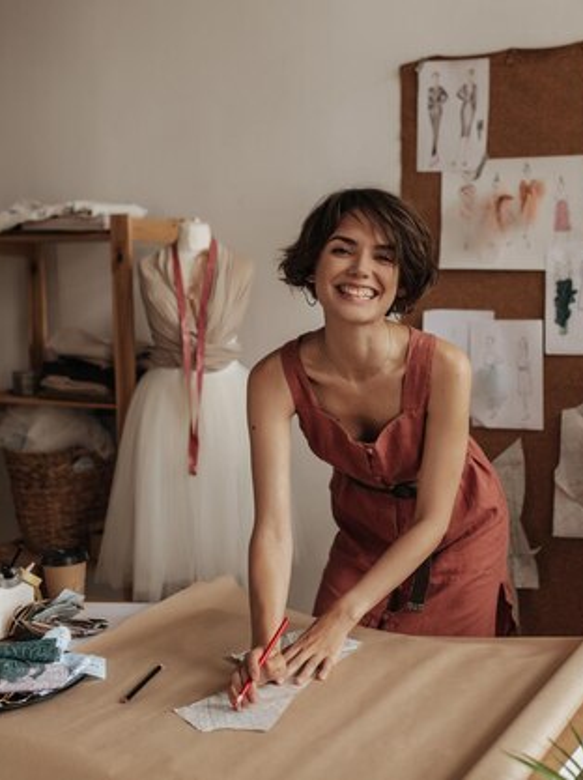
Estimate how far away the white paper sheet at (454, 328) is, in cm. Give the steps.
Edge pixels: (421, 317), (493, 320)
Physical size ≈ 20.4 cm
Size in pixels = √((493 - 421)² + (320 - 317)²) = 72 px
Focal length ≈ 1020 px
Distance = focal length × physical size / size in pixels = 1020 × 20.4 / 72 = 289.0 cm
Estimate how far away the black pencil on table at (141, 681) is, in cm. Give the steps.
Edge pixels: (122, 703), (161, 664)
Physical size ≈ 8.2 cm
Size in pixels = √((161 - 122)² + (703 - 664)²) = 55 px
Distance = focal length × physical size / size in pixels = 1020 × 8.2 / 55 = 152.1 cm
